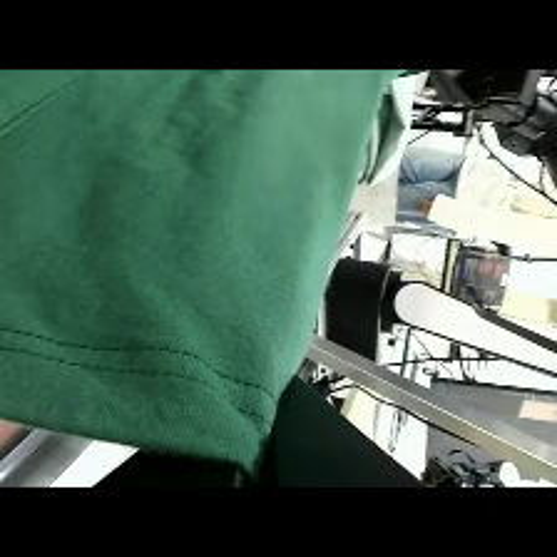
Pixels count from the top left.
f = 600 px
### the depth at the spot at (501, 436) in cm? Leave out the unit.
51.4

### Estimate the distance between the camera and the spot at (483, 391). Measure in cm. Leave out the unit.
159.5

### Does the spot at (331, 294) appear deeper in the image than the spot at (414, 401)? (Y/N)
Y.

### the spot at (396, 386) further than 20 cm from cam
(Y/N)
Y.

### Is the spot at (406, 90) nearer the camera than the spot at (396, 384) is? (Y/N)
N.

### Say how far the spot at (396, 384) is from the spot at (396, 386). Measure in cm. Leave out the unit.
0.4

